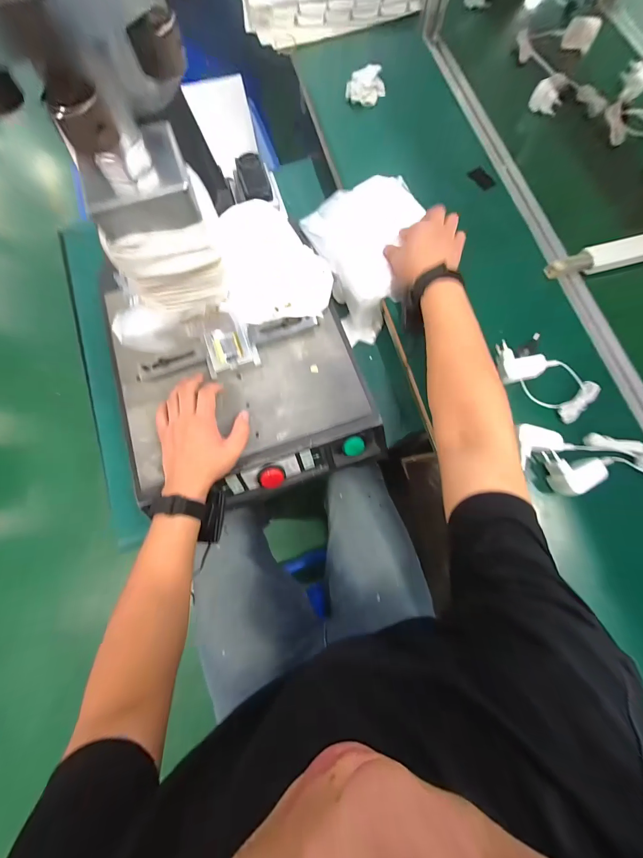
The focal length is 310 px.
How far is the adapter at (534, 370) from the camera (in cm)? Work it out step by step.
Endpoints: (496, 345), (590, 405)
Actual size ≈ 16.9 cm
Size in pixels = √((590 − 496)² + (405 − 345)²) = 112 px
Distance = focal length × actual size / size in pixels = 310 × 16.9 / 112 = 46.8 cm
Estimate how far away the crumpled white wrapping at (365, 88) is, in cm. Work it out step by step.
Endpoints: (368, 64), (368, 107)
Actual size ≈ 9.1 cm
Size in pixels = 107 − 64 = 43 px
Distance = focal length × actual size / size in pixels = 310 × 9.1 / 43 = 65.6 cm
